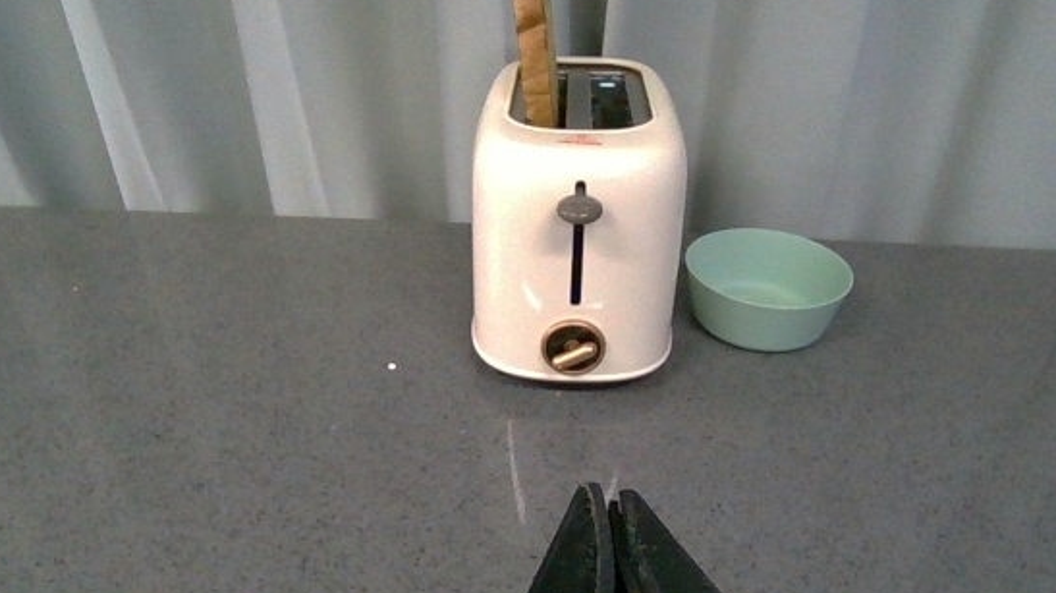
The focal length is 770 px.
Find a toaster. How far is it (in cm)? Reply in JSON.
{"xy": [578, 201], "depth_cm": 41.1}
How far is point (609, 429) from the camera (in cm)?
47.9
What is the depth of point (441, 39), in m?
0.634
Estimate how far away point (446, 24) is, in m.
0.623
